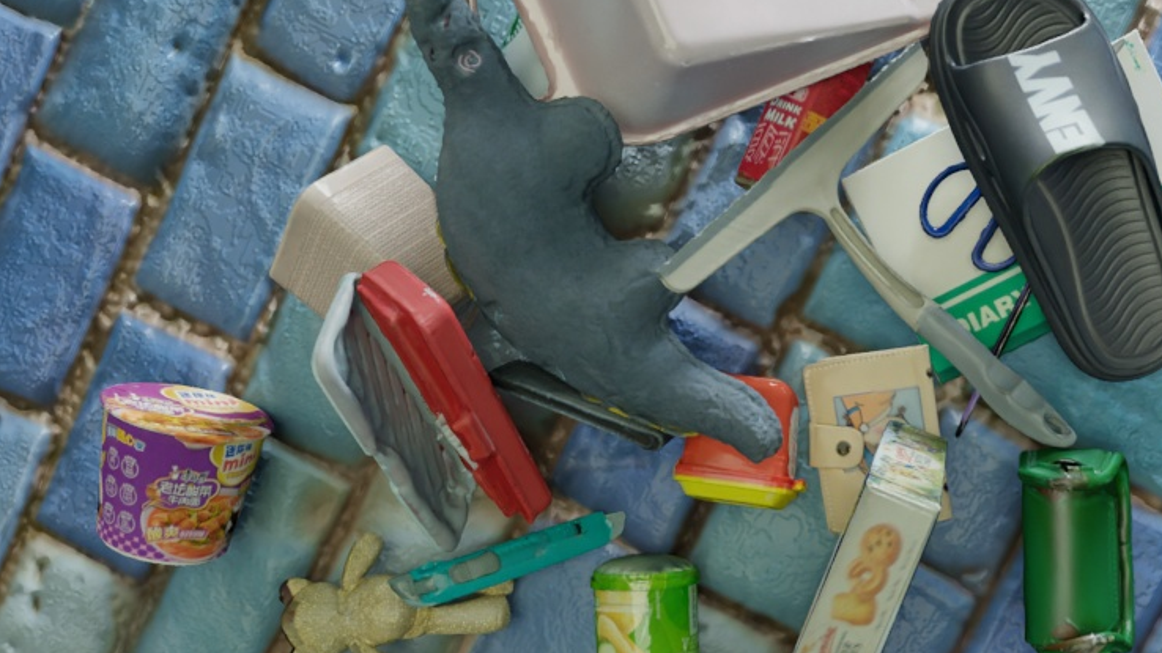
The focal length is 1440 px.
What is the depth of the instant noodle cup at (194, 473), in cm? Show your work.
Endpoints: (182, 384), (182, 565)
Actual span ≈ 12.1 cm
Span in pixels = 565 - 384 = 181 px
Distance from the camera = focal length · actual span / span in pixels = 1440 · 12.1 / 181 = 96.3 cm
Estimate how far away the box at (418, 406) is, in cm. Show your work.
Endpoints: (381, 263), (530, 522)
Actual span ≈ 18.4 cm
Span in pixels = √((530 - 381)² + (522 - 263)²) = 299 px
Distance from the camera = focal length · actual span / span in pixels = 1440 · 18.4 / 299 = 88.6 cm
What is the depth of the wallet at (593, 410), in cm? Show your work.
Endpoints: (494, 368), (672, 439)
Actual span ≈ 12.2 cm
Span in pixels = √((672 - 494)² + (439 - 368)²) = 192 px
Distance from the camera = focal length · actual span / span in pixels = 1440 · 12.2 / 192 = 91.5 cm
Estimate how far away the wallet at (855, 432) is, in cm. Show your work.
Endpoints: (838, 355), (838, 535)
Actual span ≈ 11.7 cm
Span in pixels = 535 - 355 = 180 px
Distance from the camera = focal length · actual span / span in pixels = 1440 · 11.7 / 180 = 93.6 cm
